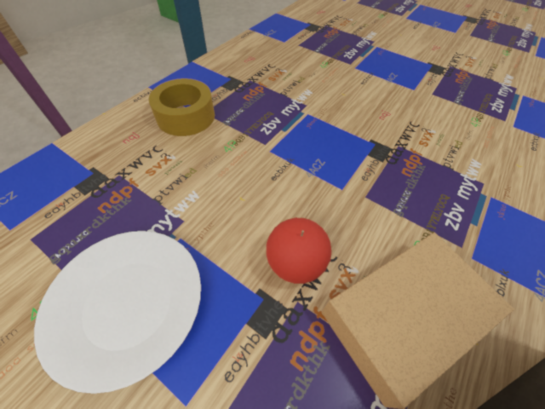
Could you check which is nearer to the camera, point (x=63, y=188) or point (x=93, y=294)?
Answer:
point (x=93, y=294)
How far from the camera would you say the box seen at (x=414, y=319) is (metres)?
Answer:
0.296 m
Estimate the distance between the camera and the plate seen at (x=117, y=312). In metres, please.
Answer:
0.338 m
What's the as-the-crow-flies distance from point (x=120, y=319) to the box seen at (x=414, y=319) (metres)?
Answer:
0.337 m
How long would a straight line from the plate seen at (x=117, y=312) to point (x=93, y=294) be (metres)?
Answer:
0.042 m
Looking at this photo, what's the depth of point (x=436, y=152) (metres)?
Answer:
0.516 m
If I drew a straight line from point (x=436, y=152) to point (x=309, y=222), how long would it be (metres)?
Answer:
0.336 m
